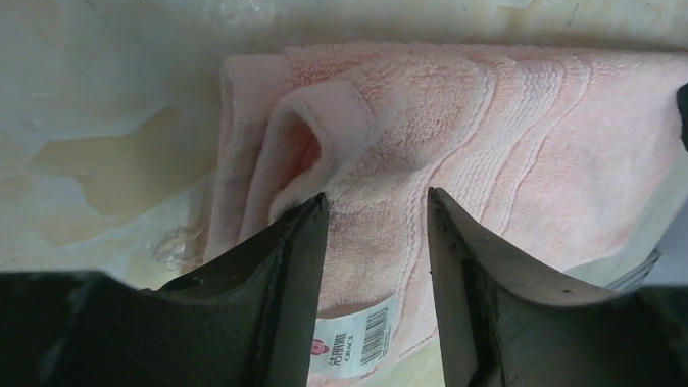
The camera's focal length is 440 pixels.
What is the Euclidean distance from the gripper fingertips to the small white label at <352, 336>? 66 millimeters
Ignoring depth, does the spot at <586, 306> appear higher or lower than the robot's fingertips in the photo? lower
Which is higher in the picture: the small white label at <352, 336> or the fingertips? the fingertips
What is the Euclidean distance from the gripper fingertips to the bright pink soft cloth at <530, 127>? 86 millimeters
